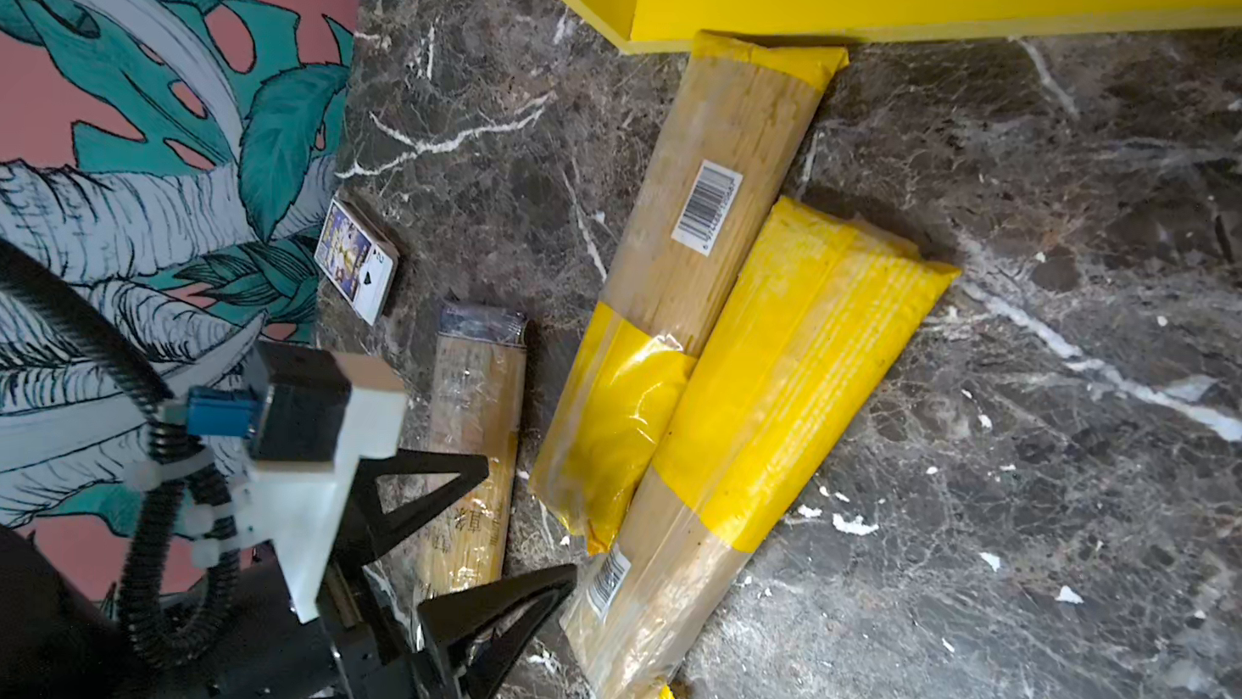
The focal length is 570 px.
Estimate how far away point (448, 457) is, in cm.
31.9
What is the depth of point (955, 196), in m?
0.248
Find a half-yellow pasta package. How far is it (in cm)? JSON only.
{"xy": [837, 291], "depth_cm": 24.7}
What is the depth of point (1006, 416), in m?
0.237
